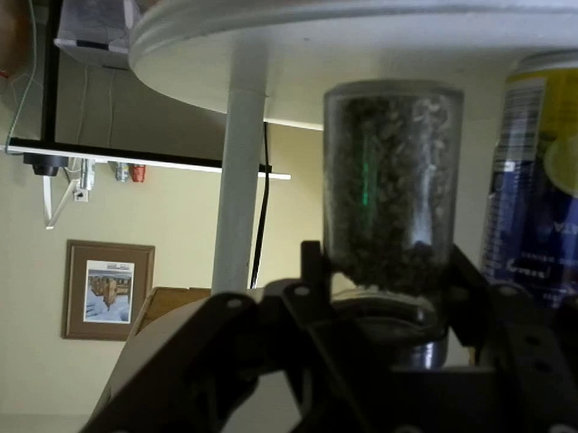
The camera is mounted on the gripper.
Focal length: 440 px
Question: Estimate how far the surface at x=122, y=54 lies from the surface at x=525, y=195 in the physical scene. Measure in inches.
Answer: Estimated: 82 in.

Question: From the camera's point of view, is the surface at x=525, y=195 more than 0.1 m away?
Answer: yes

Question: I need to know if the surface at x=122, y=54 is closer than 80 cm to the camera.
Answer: no

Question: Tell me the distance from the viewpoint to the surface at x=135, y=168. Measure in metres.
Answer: 2.36 m, roughly.

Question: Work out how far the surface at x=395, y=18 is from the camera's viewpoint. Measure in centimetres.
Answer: 16 cm.

